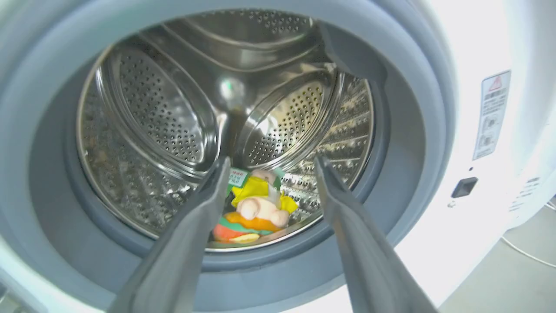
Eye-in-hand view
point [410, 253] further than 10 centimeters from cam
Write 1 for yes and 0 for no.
1

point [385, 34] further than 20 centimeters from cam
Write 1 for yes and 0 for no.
0

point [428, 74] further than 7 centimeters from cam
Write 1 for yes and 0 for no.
1

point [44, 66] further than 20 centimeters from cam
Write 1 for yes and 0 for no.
0

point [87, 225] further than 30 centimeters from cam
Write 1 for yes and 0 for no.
0

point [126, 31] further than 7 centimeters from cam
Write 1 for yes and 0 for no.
1

